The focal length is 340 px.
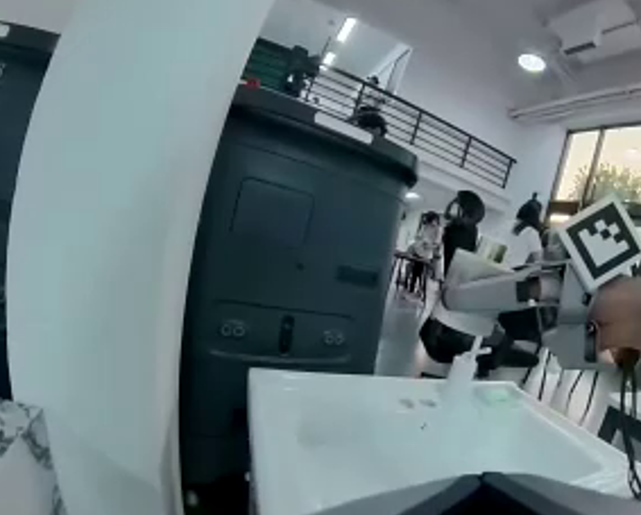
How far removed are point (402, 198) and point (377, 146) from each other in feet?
0.57

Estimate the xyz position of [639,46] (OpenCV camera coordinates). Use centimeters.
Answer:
(424.0, -349.8, 327.1)

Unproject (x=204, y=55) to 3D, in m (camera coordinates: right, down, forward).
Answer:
(-0.156, -0.246, 0.430)

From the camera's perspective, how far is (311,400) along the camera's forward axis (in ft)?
2.01

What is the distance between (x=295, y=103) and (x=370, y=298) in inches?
18.86

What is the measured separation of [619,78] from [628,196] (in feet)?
6.65

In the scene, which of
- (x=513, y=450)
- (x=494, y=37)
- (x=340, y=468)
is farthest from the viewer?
(x=494, y=37)

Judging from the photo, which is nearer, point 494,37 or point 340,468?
point 340,468

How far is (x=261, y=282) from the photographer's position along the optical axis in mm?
784

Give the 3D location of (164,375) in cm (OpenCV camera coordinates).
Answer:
(-25.1, 17.1, 53.8)

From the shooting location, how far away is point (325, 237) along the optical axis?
2.669ft

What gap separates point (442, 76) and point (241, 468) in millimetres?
6519

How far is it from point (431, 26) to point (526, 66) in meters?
1.82

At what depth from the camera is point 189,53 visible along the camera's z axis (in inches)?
16.80

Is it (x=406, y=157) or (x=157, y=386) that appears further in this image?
(x=406, y=157)

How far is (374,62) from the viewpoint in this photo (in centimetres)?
550.7

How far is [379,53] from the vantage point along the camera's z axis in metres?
5.45

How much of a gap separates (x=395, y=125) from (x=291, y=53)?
2.04 m

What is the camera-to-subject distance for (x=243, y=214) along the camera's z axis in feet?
2.50

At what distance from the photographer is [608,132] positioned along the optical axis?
469.1 centimetres

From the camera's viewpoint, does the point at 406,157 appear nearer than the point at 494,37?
Yes

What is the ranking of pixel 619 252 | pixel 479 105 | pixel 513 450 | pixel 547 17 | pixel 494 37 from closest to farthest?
1. pixel 619 252
2. pixel 513 450
3. pixel 547 17
4. pixel 494 37
5. pixel 479 105

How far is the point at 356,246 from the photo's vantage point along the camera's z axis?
0.84 m
